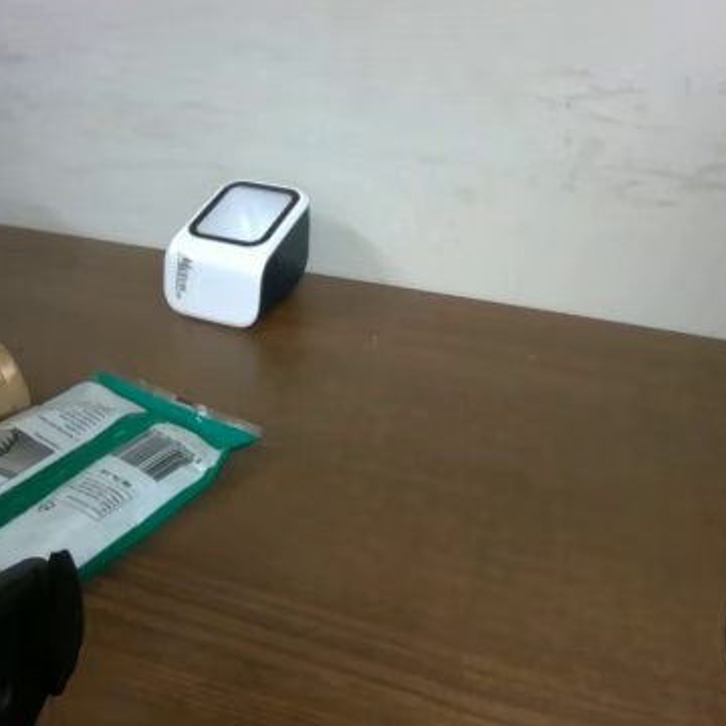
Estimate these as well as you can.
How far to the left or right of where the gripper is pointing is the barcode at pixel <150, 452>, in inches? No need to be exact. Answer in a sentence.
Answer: Laterally, the barcode at pixel <150, 452> lies away from the gripper tips by 5 inches left.
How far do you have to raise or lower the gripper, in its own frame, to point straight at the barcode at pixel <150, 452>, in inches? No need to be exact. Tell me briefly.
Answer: It's 5 inches down.
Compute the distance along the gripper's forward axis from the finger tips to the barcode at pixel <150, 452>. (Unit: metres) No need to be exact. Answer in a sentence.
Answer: To be level with the barcode at pixel <150, 452>, the gripper must still advance 0.24 metres.
